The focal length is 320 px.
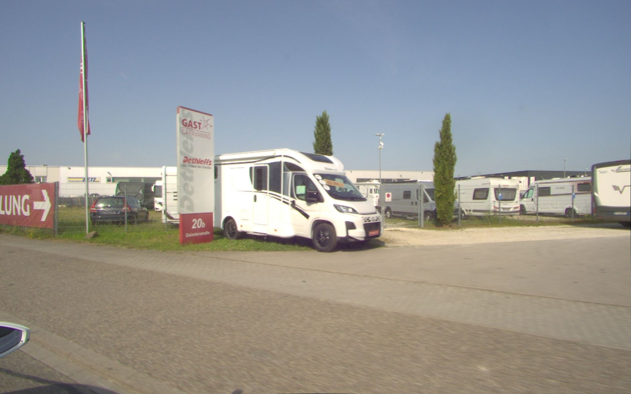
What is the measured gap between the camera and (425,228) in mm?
15516

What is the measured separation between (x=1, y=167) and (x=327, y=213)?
83.1 meters

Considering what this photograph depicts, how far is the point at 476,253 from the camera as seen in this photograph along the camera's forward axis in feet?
26.1

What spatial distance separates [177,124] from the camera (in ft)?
31.0

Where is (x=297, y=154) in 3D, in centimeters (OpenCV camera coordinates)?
(-51, -131, 894)

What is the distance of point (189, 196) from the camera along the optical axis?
974cm

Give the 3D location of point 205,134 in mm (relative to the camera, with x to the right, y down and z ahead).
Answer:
(-3496, -2077, 10217)

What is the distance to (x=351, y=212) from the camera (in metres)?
8.34

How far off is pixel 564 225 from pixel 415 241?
11.6 metres

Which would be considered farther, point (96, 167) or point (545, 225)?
point (96, 167)

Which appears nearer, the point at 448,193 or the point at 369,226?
the point at 369,226

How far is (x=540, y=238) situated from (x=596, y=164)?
21.0ft

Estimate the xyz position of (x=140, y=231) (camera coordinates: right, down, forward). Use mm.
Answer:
(-7031, 1100, 12963)

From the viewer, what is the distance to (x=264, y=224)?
9672 millimetres

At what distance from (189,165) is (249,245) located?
2.99m

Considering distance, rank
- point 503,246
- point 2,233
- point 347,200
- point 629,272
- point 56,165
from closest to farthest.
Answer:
point 629,272, point 347,200, point 503,246, point 2,233, point 56,165

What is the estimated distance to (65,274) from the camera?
641 centimetres

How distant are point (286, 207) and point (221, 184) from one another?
10.3 ft

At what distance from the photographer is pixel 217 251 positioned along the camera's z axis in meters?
8.54

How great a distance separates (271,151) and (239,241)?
2828mm

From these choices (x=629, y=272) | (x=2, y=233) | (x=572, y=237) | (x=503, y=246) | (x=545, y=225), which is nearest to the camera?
(x=629, y=272)

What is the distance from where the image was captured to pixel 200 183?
10.1m

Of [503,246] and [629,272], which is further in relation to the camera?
[503,246]
